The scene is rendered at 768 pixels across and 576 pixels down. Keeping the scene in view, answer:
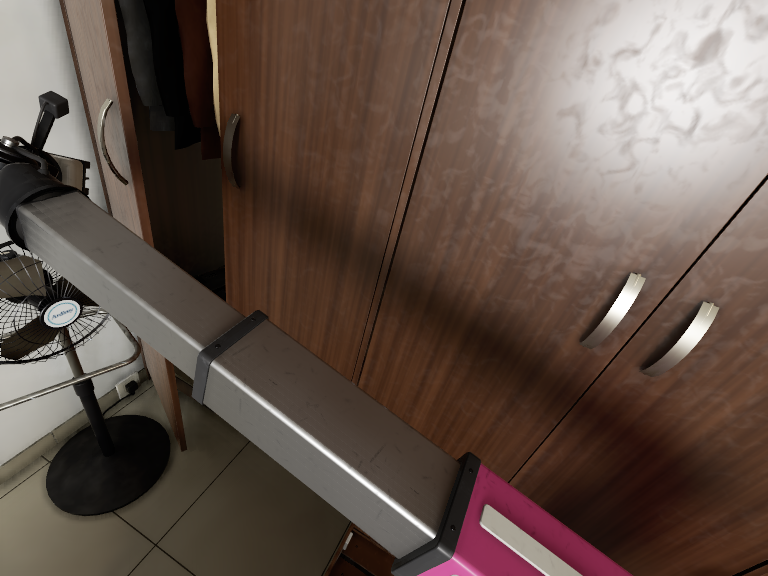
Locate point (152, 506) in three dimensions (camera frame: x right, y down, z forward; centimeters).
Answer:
(-72.7, 68.6, 120.3)

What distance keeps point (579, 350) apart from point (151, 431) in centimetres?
141.7

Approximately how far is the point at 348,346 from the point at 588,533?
2.272 feet

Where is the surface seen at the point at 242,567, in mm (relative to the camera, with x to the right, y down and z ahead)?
(-418, 825, 1131)

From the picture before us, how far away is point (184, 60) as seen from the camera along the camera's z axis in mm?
833

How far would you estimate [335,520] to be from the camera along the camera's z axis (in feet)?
4.216

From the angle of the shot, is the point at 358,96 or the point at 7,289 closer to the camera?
the point at 358,96

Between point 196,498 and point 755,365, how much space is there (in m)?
1.459

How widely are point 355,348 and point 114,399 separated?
109.8 centimetres

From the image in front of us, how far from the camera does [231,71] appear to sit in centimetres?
70.9

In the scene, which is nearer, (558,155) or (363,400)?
(363,400)

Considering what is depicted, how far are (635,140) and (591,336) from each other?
0.297 m

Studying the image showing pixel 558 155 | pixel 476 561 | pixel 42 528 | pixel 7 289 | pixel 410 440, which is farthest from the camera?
pixel 42 528

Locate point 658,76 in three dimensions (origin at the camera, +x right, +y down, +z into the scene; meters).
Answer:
(0.329, -0.253, 0.459)

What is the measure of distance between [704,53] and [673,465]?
0.663m

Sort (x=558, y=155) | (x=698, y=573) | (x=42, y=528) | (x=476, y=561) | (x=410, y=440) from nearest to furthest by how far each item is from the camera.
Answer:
(x=476, y=561) → (x=410, y=440) → (x=558, y=155) → (x=698, y=573) → (x=42, y=528)

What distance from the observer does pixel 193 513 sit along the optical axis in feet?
3.976

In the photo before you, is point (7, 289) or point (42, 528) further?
point (42, 528)

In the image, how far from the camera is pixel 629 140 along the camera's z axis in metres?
0.500

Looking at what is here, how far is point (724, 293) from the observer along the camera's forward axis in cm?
53.4

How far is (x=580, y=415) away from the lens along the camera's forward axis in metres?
0.731

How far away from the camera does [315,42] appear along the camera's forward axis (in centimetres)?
61.7

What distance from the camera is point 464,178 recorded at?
616 millimetres
